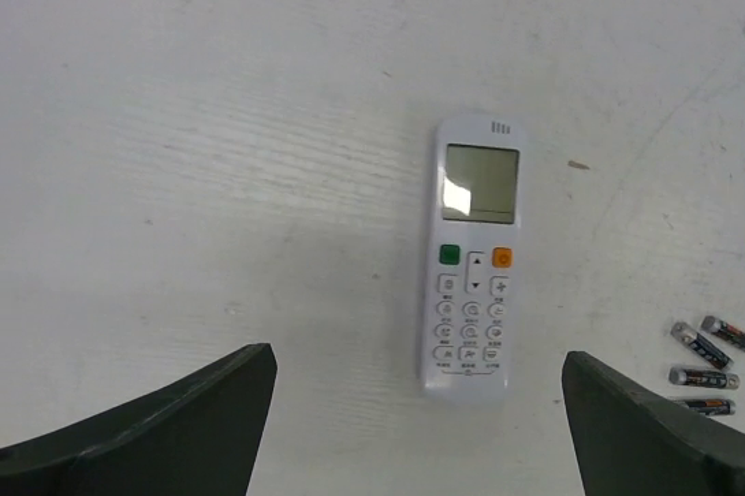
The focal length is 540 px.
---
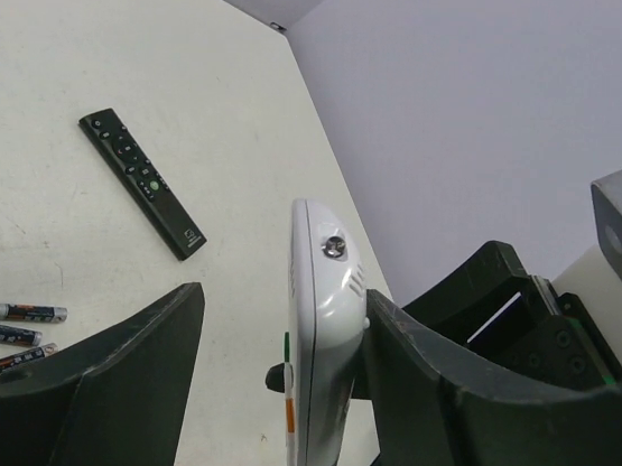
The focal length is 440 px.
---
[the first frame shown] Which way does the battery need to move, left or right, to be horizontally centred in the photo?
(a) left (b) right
a
